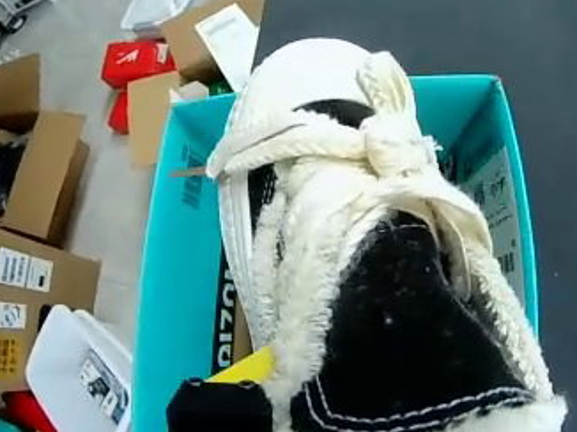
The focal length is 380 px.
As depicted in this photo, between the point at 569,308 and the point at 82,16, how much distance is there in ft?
8.426

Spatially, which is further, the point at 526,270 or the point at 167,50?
the point at 167,50

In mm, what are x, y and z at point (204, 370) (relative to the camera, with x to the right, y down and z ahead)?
(-62, 114, 253)

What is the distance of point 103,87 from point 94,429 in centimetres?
144.6

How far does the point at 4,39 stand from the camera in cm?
211.8

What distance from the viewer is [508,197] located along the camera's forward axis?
0.600 feet

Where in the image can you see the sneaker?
(370, 239)

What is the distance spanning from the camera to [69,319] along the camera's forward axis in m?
0.913

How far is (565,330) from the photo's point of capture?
261mm

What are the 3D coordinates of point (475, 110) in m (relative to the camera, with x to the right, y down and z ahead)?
(0.125, -0.070, 0.222)

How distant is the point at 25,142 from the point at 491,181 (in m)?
1.526

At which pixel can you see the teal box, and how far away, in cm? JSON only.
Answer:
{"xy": [176, 308], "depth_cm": 23.0}

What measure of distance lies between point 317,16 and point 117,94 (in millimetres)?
1383

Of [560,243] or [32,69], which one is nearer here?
[560,243]

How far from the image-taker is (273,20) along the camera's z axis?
43.8cm

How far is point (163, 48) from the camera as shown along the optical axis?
4.048ft

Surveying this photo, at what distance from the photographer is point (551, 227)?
291 millimetres

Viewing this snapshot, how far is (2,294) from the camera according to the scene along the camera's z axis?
83.2cm

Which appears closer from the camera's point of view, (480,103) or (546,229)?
(480,103)
